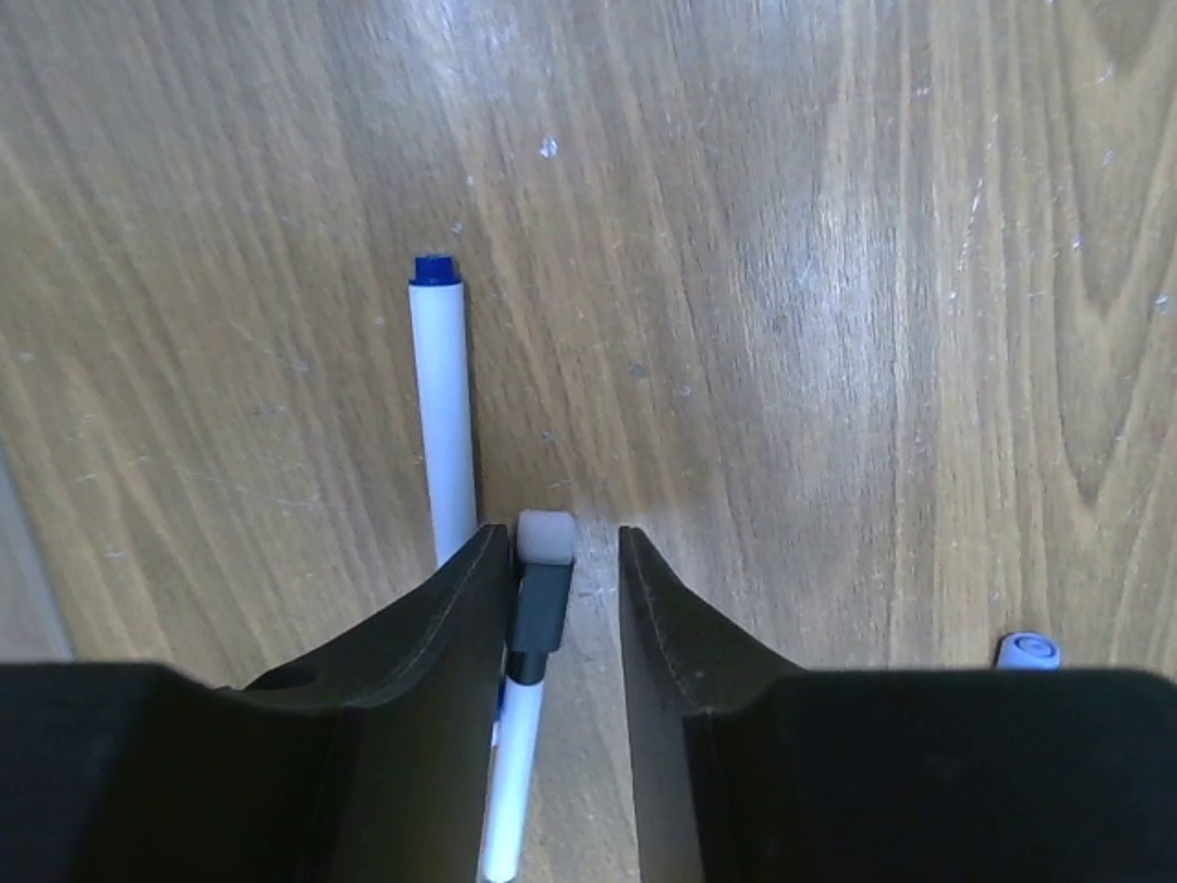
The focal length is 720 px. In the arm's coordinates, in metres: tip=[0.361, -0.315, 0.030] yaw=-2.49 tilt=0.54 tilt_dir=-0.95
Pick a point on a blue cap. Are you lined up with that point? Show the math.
Blue cap: pixel (431, 267)
Going straight down, the gripper lands at: (563, 532)
Offset right in the picture ~ -0.023 m
Offset up in the picture ~ 0.055 m
Picture right, in the arm's axes = (cos(yaw), sin(yaw)) = (cos(-2.49), sin(-2.49)) = (-0.795, -0.606)
Picture up, in the arm's axes = (-sin(yaw), cos(yaw)) = (0.606, -0.795)
Move = offset right * picture right + offset up * picture up = -0.023 * (-0.795, -0.606) + 0.055 * (0.606, -0.795) = (0.052, -0.030) m
Goal = tip + move = (0.361, -0.315) + (0.052, -0.030) = (0.413, -0.345) m
Length of the move = sqrt(0.052**2 + (-0.030)**2) = 0.060 m
Lined up (within 0.02 m)? 0.060 >= 0.02, so no
